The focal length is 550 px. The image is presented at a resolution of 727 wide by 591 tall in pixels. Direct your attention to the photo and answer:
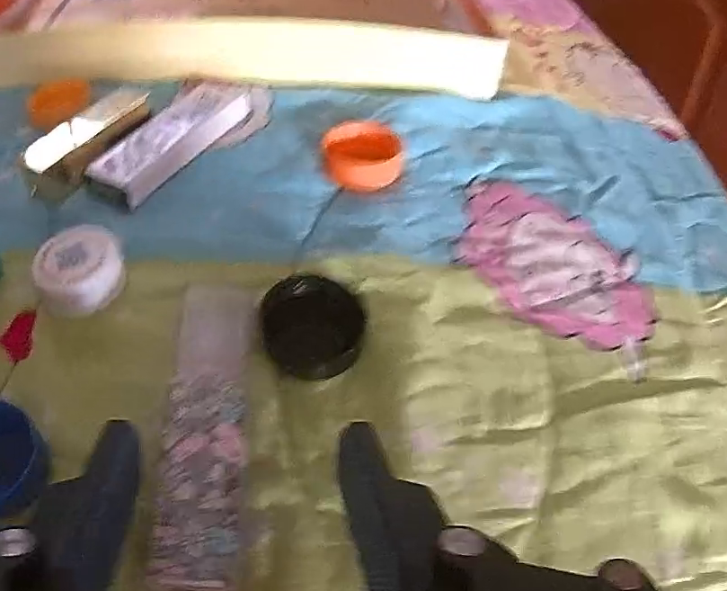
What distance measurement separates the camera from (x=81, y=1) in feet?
0.976

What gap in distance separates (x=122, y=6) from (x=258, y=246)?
0.231 m

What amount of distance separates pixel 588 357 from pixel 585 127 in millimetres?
149

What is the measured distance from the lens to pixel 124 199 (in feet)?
0.601

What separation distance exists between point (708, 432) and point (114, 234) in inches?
8.45

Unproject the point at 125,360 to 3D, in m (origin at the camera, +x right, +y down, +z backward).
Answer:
(-0.067, 0.019, -0.146)

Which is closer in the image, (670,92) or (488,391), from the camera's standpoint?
(488,391)

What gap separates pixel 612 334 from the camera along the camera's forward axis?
0.177m

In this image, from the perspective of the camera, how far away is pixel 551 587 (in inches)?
2.91

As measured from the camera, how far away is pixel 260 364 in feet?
0.494

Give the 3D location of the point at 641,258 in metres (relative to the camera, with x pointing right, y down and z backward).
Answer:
(0.114, -0.014, -0.205)

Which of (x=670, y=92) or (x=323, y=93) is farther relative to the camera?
(x=670, y=92)

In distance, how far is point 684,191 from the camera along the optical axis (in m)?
0.245

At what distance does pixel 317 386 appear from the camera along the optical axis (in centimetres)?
14.9

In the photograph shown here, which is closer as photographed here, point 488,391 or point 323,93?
point 488,391

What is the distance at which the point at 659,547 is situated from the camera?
0.129 m

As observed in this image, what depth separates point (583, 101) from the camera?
28.5cm

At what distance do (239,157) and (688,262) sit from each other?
194 millimetres

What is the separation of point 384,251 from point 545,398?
0.071 metres

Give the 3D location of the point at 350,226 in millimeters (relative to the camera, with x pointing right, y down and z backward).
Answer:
(-4, -24, -190)

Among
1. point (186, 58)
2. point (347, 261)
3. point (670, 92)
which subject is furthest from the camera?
point (670, 92)

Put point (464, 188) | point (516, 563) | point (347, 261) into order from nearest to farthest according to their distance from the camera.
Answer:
point (516, 563) → point (347, 261) → point (464, 188)
